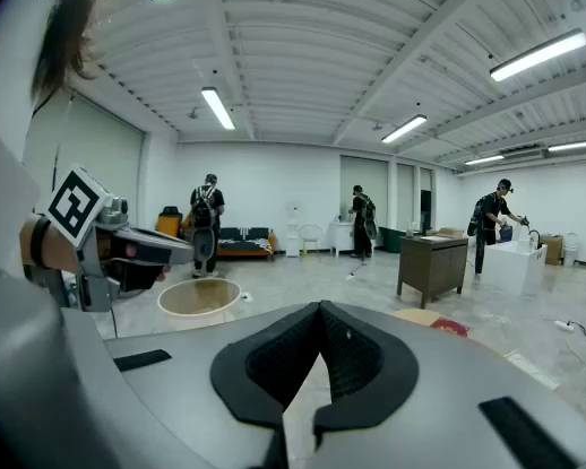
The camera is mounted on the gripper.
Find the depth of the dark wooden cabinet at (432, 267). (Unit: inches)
54.5
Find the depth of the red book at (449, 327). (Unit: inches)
21.9
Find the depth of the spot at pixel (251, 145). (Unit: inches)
153.5
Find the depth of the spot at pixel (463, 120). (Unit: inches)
67.2
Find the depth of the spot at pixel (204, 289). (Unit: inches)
58.5
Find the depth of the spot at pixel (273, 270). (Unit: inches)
119.1
